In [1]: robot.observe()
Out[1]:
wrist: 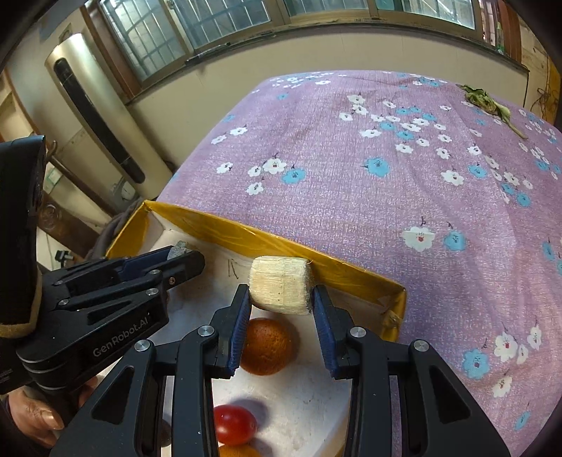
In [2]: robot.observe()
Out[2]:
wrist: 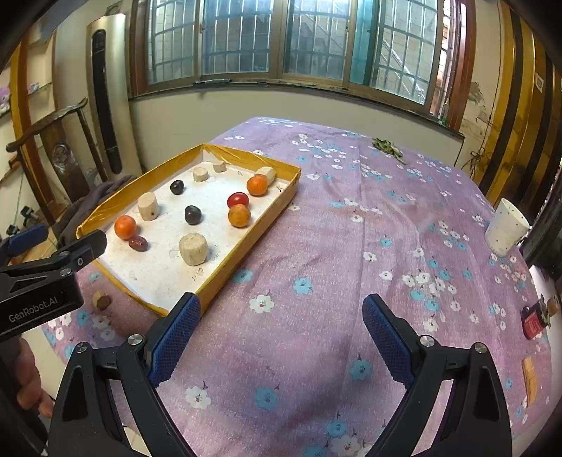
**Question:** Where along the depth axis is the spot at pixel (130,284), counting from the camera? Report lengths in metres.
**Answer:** 0.207 metres

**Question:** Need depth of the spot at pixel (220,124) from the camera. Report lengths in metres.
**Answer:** 1.414 metres

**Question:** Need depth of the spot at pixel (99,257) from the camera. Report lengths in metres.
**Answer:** 0.223 metres

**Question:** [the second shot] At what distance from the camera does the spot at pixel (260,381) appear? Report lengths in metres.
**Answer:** 0.156 metres

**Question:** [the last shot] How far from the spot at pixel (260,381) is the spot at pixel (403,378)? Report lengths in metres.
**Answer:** 0.136 metres

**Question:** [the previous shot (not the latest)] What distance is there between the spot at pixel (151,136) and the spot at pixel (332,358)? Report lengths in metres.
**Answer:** 2.039 metres

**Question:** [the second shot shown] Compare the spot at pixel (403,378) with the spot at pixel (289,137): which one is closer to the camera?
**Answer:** The spot at pixel (403,378)

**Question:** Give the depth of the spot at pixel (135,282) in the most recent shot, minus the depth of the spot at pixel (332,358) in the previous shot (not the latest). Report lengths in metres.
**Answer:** 0.142 metres

